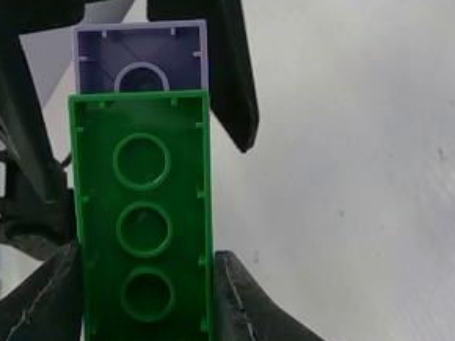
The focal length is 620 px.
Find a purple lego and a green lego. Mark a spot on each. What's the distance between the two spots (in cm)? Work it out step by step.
Purple lego: at (124, 55), depth ≈ 14.7 cm
Green lego: at (138, 145), depth ≈ 14.0 cm
Offset in the image plane ≈ 2.2 cm
Depth offset = 14.7 - 14.0 = 0.7 cm
Total distance = √(offset in the image plane² + depth offset²) = √(2.2² + 0.7²) = 2.3 cm
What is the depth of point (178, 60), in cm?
14.9
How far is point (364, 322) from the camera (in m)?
0.372
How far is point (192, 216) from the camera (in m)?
0.142
